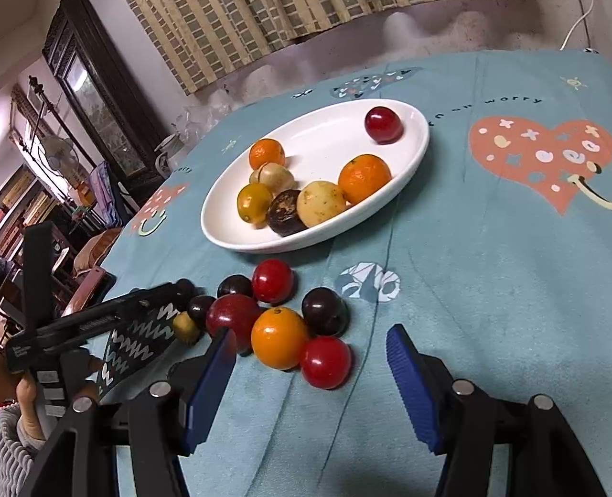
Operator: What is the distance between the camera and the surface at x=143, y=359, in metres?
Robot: 0.242 m
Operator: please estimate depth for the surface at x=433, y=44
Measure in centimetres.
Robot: 74.1 cm
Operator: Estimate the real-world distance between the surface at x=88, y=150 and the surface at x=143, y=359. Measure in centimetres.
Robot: 214.3 cm
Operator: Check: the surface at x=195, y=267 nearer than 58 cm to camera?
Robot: Yes
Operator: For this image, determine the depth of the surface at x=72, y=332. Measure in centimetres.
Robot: 15.4 cm
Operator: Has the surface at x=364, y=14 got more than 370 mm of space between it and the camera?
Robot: Yes
